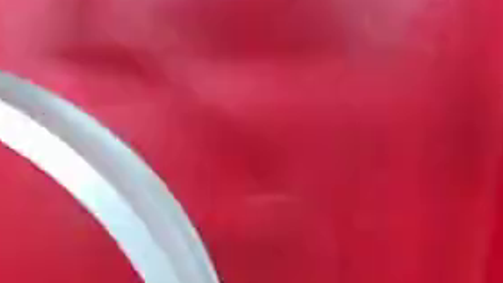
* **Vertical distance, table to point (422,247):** 0 cm
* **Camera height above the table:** 24 cm
